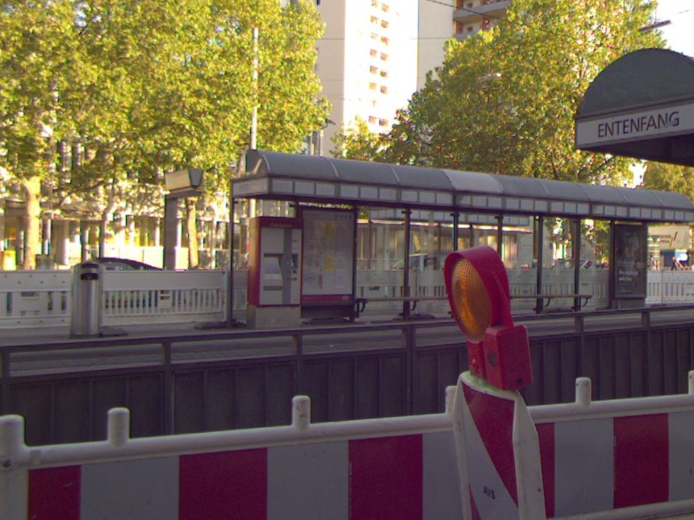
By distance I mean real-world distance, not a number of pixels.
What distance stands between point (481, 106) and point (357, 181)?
121ft

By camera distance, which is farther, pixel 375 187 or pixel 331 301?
pixel 331 301

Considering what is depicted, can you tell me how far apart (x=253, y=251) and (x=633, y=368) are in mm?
9638

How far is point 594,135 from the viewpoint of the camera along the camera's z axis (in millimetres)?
7217

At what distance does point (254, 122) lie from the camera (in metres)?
39.8

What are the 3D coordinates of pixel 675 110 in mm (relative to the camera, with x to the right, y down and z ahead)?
(2756, -1205, 6399)

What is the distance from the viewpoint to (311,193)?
579 inches

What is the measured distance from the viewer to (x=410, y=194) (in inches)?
589

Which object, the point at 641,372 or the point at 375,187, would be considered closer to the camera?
the point at 641,372

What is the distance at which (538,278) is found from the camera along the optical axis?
63.7 ft

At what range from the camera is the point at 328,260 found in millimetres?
15845

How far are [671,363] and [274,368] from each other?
5.37 meters

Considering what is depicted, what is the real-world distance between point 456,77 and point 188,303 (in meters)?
41.6

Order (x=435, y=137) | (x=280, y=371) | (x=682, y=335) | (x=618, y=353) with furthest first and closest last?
1. (x=435, y=137)
2. (x=280, y=371)
3. (x=682, y=335)
4. (x=618, y=353)

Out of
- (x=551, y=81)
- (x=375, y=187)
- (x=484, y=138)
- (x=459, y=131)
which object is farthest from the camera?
(x=459, y=131)

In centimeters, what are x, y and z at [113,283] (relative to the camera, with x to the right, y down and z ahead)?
(-396, 38, 1410)

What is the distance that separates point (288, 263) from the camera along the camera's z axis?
1488 centimetres

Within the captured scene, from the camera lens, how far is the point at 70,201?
4288 cm

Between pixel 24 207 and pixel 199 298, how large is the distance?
2347 centimetres

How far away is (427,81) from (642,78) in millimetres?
49580

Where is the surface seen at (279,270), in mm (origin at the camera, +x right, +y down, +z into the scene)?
(-1197, 185, 14709)

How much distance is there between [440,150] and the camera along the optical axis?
54326mm
